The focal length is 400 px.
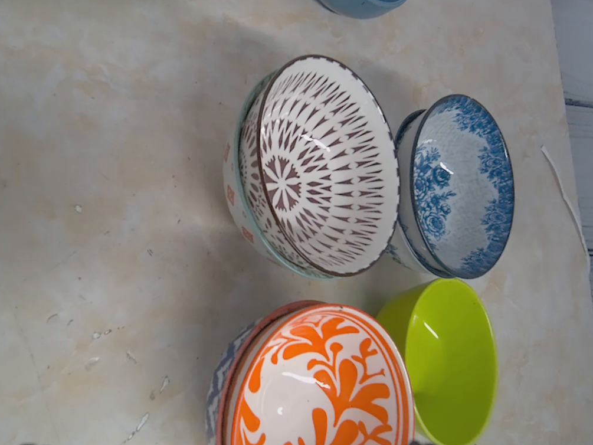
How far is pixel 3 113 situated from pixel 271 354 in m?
0.19

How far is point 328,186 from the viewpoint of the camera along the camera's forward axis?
278mm

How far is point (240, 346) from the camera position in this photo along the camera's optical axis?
0.19 m

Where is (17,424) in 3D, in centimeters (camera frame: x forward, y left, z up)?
(16.1, 12.9, -8.9)

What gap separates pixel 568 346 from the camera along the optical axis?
0.58 m

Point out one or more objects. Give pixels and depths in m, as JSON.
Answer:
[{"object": "zigzag-patterned bowl", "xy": [218, 395], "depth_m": 0.184}]

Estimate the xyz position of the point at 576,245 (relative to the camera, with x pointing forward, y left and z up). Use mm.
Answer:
(649, -376, -29)

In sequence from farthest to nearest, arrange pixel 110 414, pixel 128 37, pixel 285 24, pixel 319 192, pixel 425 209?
pixel 425 209, pixel 285 24, pixel 319 192, pixel 128 37, pixel 110 414

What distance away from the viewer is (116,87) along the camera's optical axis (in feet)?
0.70

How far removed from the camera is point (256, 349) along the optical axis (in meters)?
0.18

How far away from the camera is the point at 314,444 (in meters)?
0.24

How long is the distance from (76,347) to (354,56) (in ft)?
1.02

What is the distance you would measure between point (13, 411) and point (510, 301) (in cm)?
49.0

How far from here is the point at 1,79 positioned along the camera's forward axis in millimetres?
173

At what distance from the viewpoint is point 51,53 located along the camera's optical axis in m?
0.19

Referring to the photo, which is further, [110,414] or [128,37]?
[128,37]

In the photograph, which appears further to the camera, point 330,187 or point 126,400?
point 330,187

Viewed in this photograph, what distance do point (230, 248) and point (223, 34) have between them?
139 millimetres
